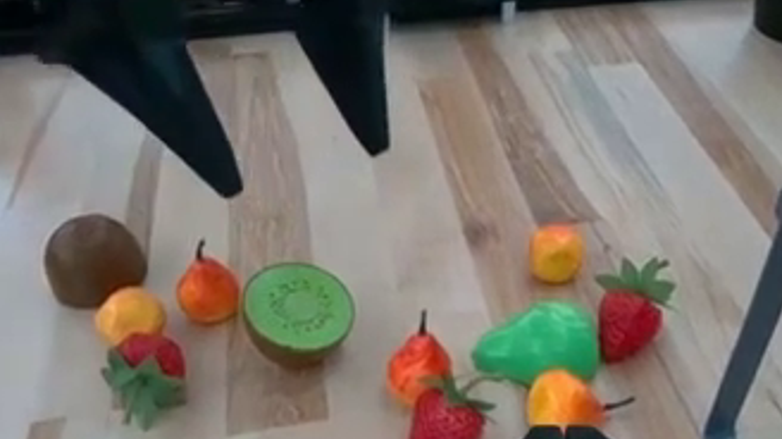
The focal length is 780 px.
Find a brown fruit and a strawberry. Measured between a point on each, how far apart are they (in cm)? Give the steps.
Brown fruit: at (96, 261), depth: about 39.4 cm
Strawberry: at (637, 297), depth: about 37.9 cm
Offset in the image plane: about 27.4 cm
Depth offset = 39.4 - 37.9 = 1.5 cm
Total distance = sqrt(offset in the image plane^2 + depth offset^2) = sqrt(27.4^2 + 1.5^2) = 27.4 cm
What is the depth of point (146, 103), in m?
0.27
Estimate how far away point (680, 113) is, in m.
0.55
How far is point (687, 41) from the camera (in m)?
0.63
